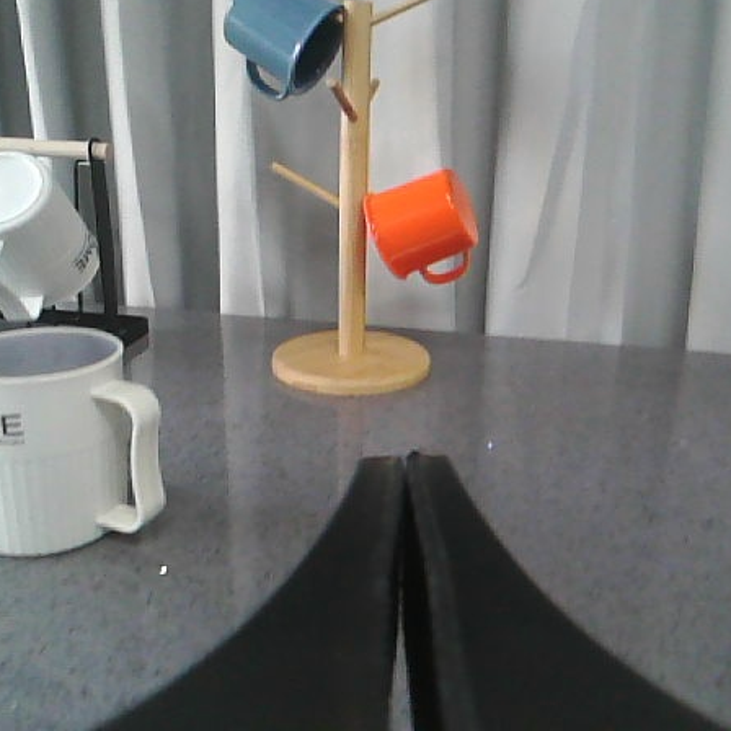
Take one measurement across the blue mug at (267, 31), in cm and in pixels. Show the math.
True size ≈ 8.2 cm
Edge pixels: (229, 11), (329, 63)
Size in pixels = √((329 − 229)² + (63 − 11)²) = 113 px
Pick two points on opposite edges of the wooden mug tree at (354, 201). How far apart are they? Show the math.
True size ≈ 29.1 cm
Edge pixels: (345, 393), (365, 2)
Size in pixels = √((365 − 345)² + (393 − 2)²) = 392 px
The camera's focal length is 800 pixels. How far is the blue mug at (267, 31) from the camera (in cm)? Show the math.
Depth = focal length × true size / size in pixels = 800 × 8.2 / 113 = 58.1 cm
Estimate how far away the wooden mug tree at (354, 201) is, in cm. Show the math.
Depth = focal length × true size / size in pixels = 800 × 29.1 / 392 = 59.4 cm
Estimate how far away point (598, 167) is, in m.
0.706
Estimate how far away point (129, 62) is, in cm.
75.7
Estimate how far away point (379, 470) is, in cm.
10.6
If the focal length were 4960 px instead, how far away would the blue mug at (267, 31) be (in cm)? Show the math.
Depth = focal length × true size / size in pixels = 4960 × 8.2 / 113 = 359.9 cm
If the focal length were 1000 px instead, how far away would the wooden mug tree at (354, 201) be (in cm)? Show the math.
Depth = focal length × true size / size in pixels = 1000 × 29.1 / 392 = 74.2 cm
